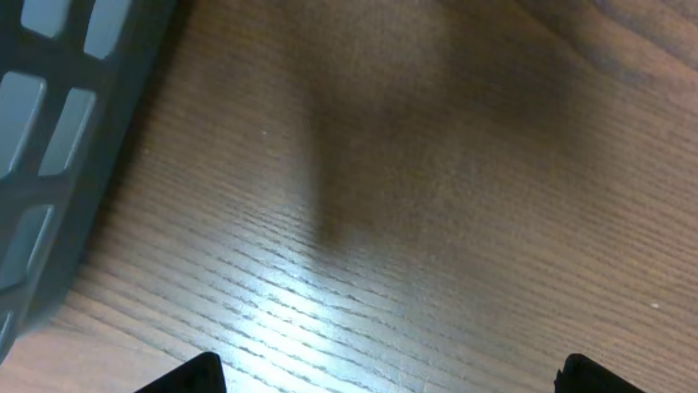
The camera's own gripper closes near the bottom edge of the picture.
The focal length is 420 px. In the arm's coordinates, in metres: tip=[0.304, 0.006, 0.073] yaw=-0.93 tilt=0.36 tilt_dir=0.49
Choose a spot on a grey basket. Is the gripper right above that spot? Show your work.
Grey basket: pixel (65, 50)
Where the gripper would land: (372, 288)
Offset right in the picture ≈ -0.087 m
Offset up in the picture ≈ 0.080 m
Picture right, in the arm's axes = (cos(yaw), sin(yaw)) = (cos(-0.93), sin(-0.93)) = (0.598, -0.802)
Picture up, in the arm's axes = (-sin(yaw), cos(yaw)) = (0.802, 0.598)
Move = offset right × picture right + offset up × picture up = -0.087 × (0.598, -0.802) + 0.080 × (0.802, 0.598) = (0.012, 0.118) m
Target = tip + move = (0.304, 0.006) + (0.012, 0.118) = (0.316, 0.124) m
Length of the move = √(0.012² + 0.118²) = 0.119 m
Lined up (within 0.02 m)? 0.119 ≥ 0.02, so no
